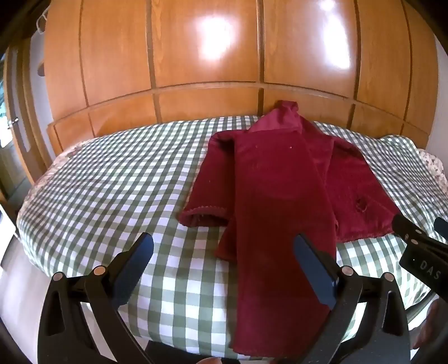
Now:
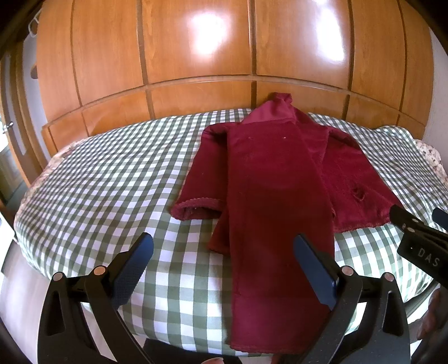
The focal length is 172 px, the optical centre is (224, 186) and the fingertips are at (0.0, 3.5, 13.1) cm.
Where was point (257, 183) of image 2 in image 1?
[264, 193]
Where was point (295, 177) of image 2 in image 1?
[300, 188]
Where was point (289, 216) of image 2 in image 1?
[294, 226]
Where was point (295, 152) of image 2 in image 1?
[300, 162]
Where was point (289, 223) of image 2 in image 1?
[294, 234]
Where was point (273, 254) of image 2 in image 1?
[278, 263]
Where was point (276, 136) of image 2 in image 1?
[282, 145]
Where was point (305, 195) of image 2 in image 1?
[310, 206]
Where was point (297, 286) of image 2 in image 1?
[299, 293]
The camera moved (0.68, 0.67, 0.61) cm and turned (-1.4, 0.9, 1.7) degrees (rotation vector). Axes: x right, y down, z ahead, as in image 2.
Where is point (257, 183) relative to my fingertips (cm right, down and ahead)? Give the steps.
Same point in image 1: (264, 193)
Lens distortion: small
Corrected for the turn = (264, 193) rotated by (1.4, -0.9, -1.7) degrees = (261, 188)
Shift in y = 188 − 183 = 5 px, too small to triangulate
Depth by eye ≈ 23.2 cm
Right of the camera = (x − centre x) × depth / focal length = (257 − 224) × 23.2 / 172 = 4.5 cm
Down from the camera = (y − centre y) × depth / focal length = (183 − 186) × 23.2 / 172 = -0.4 cm
Offset = (right, down, depth) − fingertips = (4.5, -0.4, 23.2) − (0.0, 3.5, 13.1) = (4.5, -3.9, 10.1) cm
Between the fingers? no
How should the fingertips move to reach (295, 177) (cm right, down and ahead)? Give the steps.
Same point in image 1: (300, 188)
Lens distortion: small
Corrected for the turn = (300, 188) rotated by (1.4, -0.9, -1.7) degrees = (297, 182)
Shift in y = 182 − 177 = 5 px, too small to triangulate
Depth by eye ≈ 23.3 cm
Right of the camera ≈ 10.3 cm
Down from the camera ≈ -1.3 cm
Offset = (right, down, depth) − fingertips = (10.3, -1.3, 23.3) − (0.0, 3.5, 13.1) = (10.3, -4.8, 10.2) cm
Between the fingers? no
